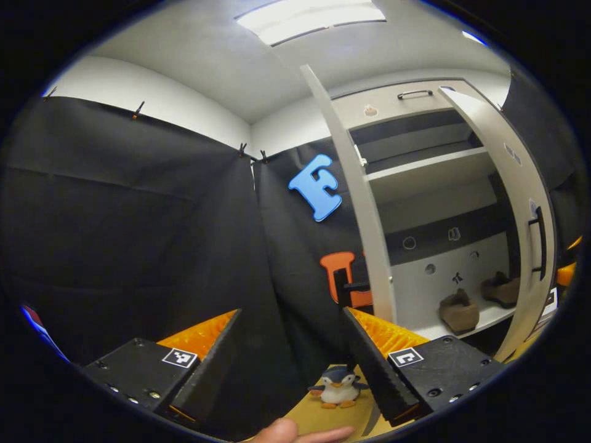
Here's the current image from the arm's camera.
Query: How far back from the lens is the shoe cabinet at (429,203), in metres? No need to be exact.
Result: 0.53
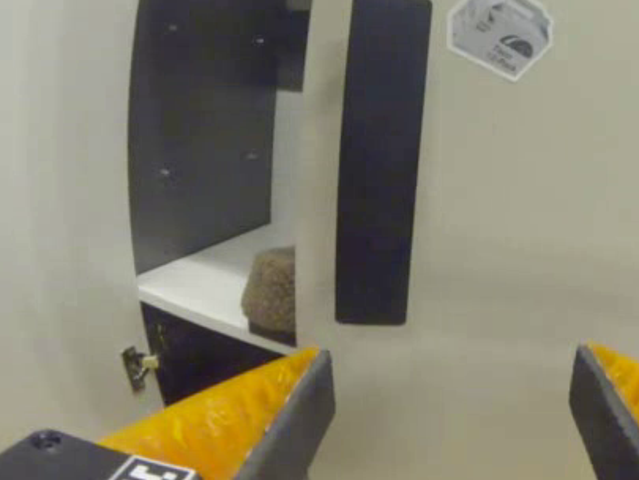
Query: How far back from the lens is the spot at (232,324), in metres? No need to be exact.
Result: 0.43
